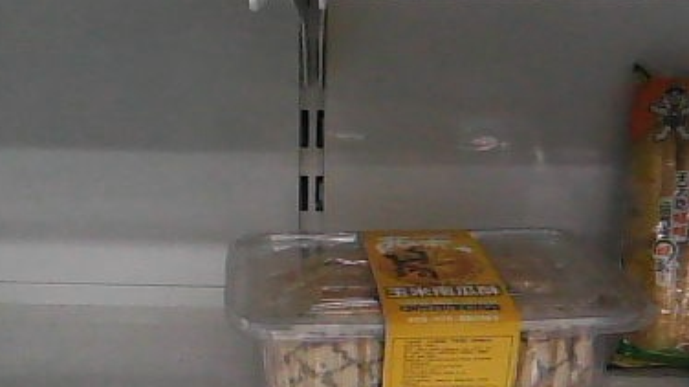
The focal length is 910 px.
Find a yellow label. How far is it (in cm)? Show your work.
Location: (451, 312)
Edge pixels: (385, 340), (519, 330)
Apparent span = √((519 - 385)² + (340 - 330)²) = 134 px
Physical span ≈ 7.2 cm
Distance from the camera = focal length × physical span / apparent span = 910 × 7.2 / 134 = 48.9 cm
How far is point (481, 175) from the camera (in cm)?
66.9
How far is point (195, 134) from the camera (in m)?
0.666
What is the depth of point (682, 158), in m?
0.605
